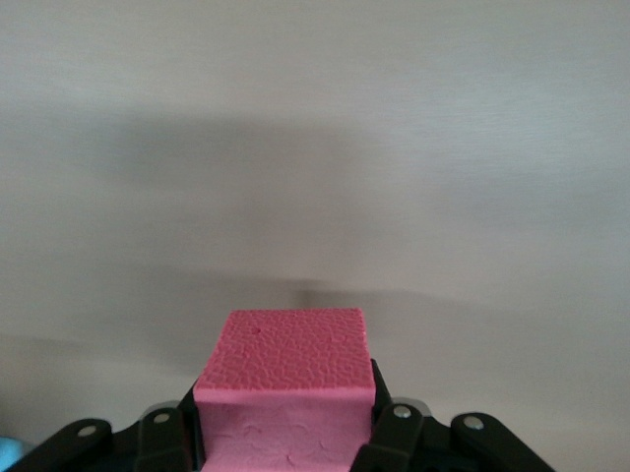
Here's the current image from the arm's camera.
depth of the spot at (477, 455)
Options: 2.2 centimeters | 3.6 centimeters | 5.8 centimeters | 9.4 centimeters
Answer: 9.4 centimeters
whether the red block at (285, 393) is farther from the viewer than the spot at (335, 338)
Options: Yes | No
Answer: No
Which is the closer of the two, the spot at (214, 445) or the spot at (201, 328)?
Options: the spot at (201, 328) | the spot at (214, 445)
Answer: the spot at (214, 445)
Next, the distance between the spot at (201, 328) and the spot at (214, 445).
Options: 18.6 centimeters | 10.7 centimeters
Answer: 10.7 centimeters
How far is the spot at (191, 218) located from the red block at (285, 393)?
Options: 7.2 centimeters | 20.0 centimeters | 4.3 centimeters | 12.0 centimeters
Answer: 12.0 centimeters
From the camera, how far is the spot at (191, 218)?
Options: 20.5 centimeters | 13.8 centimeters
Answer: 20.5 centimeters
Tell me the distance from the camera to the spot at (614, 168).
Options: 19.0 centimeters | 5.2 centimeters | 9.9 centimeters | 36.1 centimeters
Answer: 19.0 centimeters
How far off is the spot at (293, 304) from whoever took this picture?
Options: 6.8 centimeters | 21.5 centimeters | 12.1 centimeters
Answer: 21.5 centimeters
